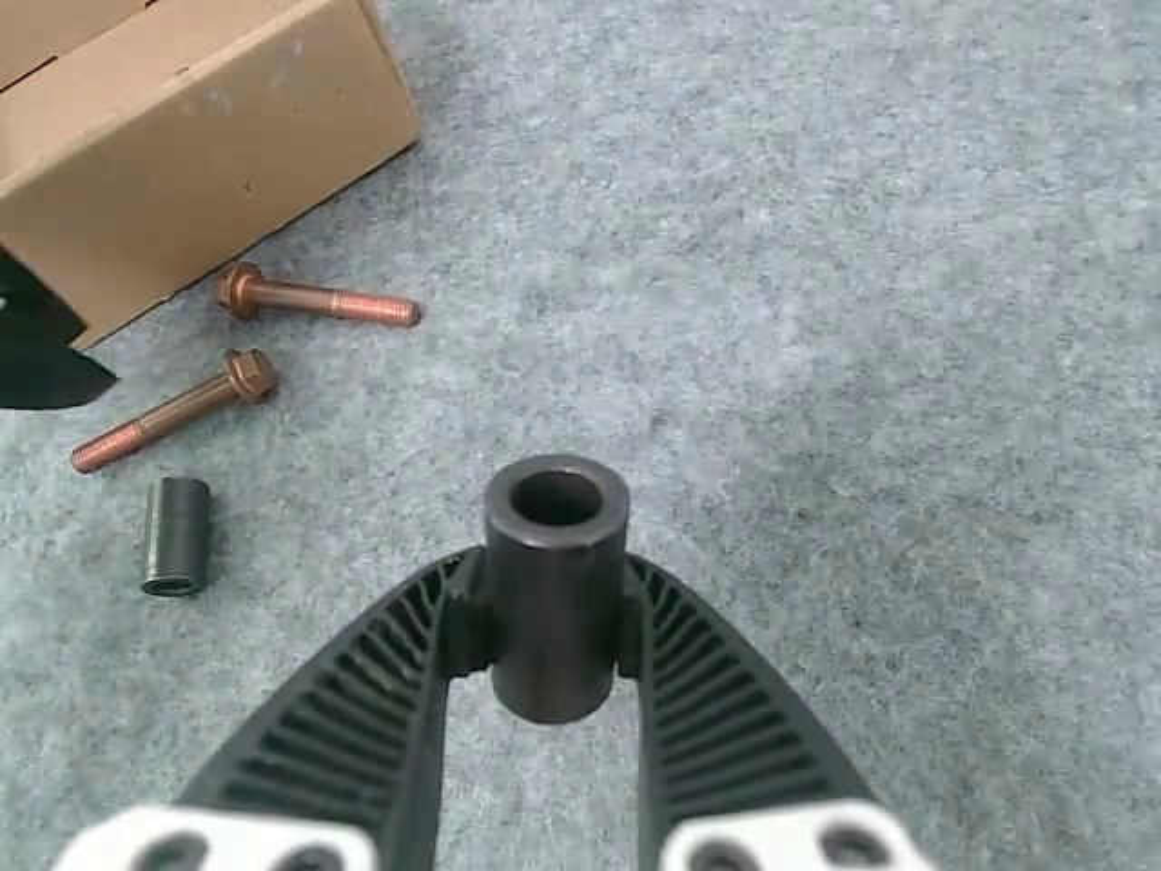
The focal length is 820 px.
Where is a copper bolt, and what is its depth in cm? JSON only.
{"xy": [247, 380], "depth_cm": 27.4}
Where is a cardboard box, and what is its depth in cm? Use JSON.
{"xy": [167, 144], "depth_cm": 27.3}
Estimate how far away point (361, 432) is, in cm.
27.4
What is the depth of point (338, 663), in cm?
9.8
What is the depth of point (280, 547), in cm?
26.1
